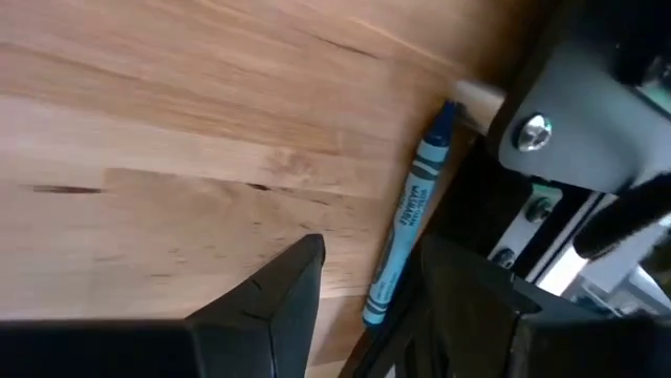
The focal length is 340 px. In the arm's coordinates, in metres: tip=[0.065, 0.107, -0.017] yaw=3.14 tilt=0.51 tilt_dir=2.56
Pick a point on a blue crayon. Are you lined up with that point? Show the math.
Blue crayon: at (413, 214)
Spot straight below the gripper: (365, 233)
Gap right in the image ≈ 0.015 m
Gap up in the image ≈ 0.007 m
Image right, in the arm's axes = (cos(yaw), sin(yaw)) = (cos(3.14), sin(3.14)) = (-1.000, 0.002)
Image up, in the arm's axes = (-sin(yaw), cos(yaw)) = (-0.002, -1.000)
Move = gap right * image right + gap up * image up = 0.015 * (-1.000, 0.002) + 0.007 * (-0.002, -1.000) = (-0.015, -0.007) m
New position = tip + move = (0.065, 0.107) + (-0.015, -0.007) = (0.050, 0.100) m
Length of the move = sqrt((-0.015)^2 + (-0.007)^2) = 0.017 m
Lined up (within 0.02 m)? 0.017 < 0.02, so yes
